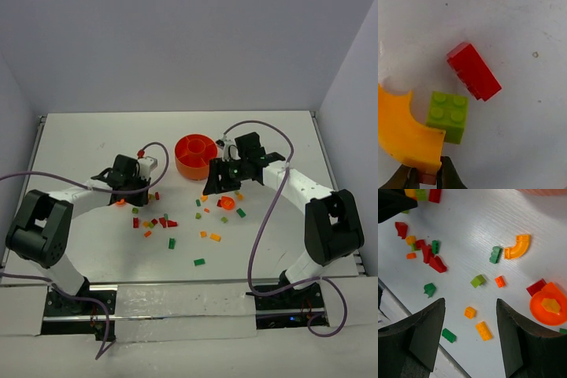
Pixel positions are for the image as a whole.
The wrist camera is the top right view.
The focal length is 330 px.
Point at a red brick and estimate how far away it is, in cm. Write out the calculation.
Location: (473, 71)
Edge pixels: (461, 81), (486, 63)
Apparent span = sqrt((486 - 461)**2 + (81 - 63)**2) = 31 px
Physical span ~ 1.2 cm
Depth = focal length * physical span / apparent span = 330 * 1.2 / 31 = 12.8 cm
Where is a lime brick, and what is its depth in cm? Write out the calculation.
Location: (449, 114)
Edge pixels: (428, 114), (465, 121)
Apparent span = sqrt((465 - 428)**2 + (121 - 114)**2) = 38 px
Physical span ~ 1.5 cm
Depth = focal length * physical span / apparent span = 330 * 1.5 / 38 = 13.0 cm
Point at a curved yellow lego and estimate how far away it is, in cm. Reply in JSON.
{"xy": [399, 129], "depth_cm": 13.0}
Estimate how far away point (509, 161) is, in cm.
16.7
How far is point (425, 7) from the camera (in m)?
0.141
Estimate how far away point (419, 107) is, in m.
0.152
